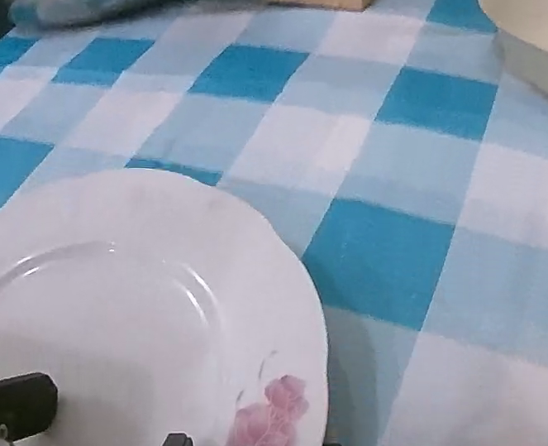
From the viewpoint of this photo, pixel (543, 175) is 26.6 centimeters away.
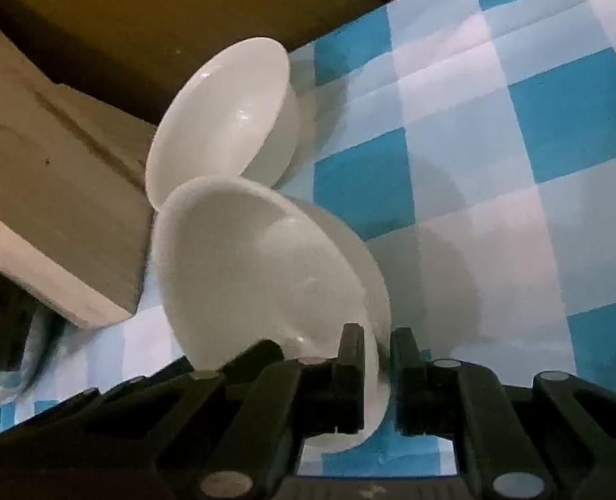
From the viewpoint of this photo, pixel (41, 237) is 27.8 centimeters away.
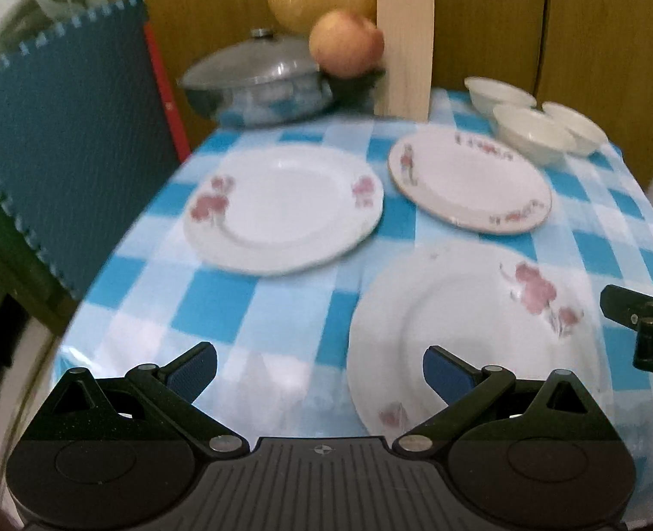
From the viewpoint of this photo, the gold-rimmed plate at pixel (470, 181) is 29.7 centimeters away.
